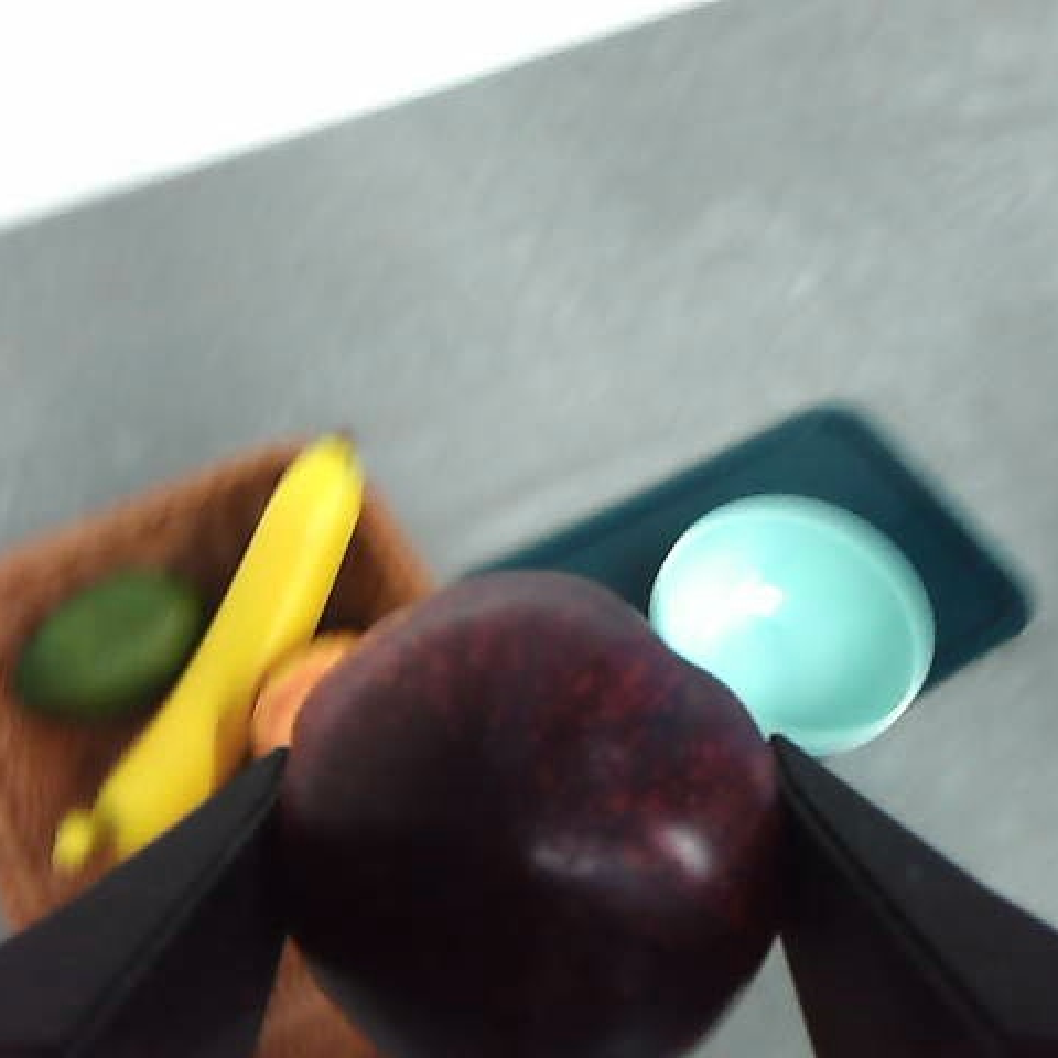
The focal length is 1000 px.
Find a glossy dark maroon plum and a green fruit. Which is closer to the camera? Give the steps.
Glossy dark maroon plum: at (530, 810), depth ≈ 9.1 cm
Green fruit: at (104, 655), depth ≈ 41.9 cm
Depths: 9.1 < 41.9
Answer: glossy dark maroon plum
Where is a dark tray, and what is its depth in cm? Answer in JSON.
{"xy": [823, 452], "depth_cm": 57.0}
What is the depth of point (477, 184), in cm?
67.1
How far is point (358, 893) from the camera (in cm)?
9.4
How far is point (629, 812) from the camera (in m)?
0.09
